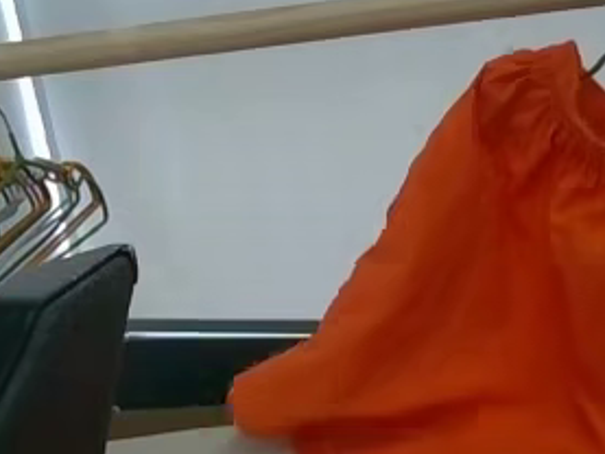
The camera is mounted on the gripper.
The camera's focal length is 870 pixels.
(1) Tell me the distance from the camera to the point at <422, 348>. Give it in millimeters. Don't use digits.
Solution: Five hundred eighty millimetres.
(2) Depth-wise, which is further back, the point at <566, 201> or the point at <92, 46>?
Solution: The point at <92, 46>.
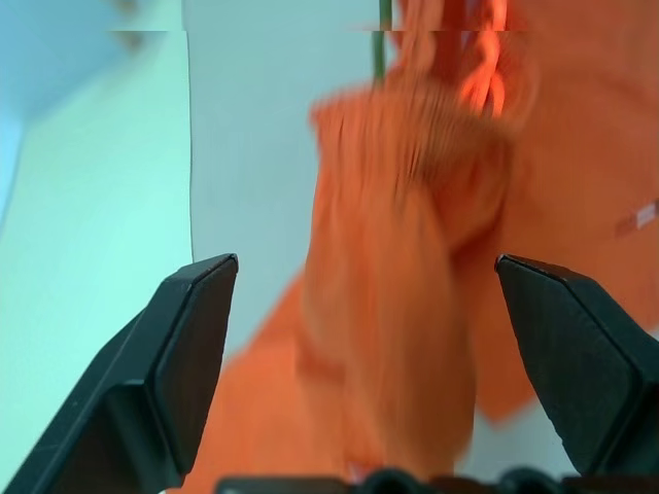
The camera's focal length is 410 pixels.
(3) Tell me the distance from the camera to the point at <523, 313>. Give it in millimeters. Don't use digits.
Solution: Ninety-four millimetres.
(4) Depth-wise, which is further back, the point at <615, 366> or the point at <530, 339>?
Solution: The point at <530, 339>.
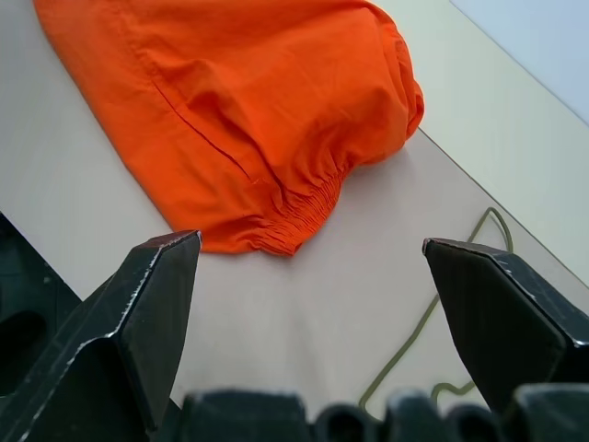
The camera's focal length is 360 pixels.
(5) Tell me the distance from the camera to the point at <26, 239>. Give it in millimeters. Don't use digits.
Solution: Two hundred twenty-five millimetres.
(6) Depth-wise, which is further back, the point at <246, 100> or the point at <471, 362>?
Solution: The point at <246, 100>.
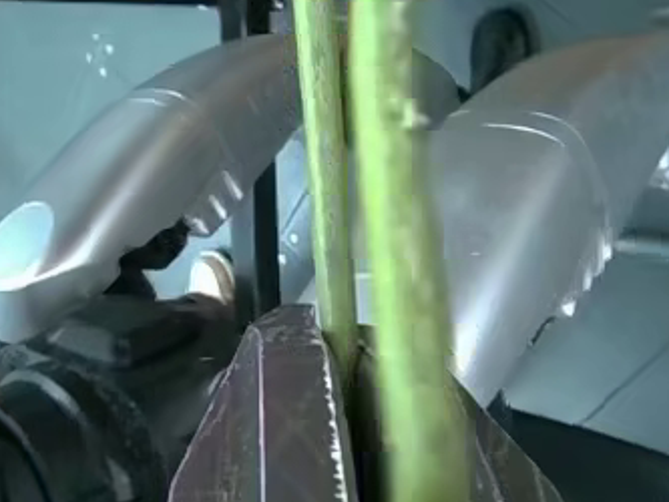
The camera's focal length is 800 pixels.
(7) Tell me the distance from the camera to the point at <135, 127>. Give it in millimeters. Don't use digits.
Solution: Four hundred forty-four millimetres.
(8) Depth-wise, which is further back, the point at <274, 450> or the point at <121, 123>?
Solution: The point at <121, 123>.
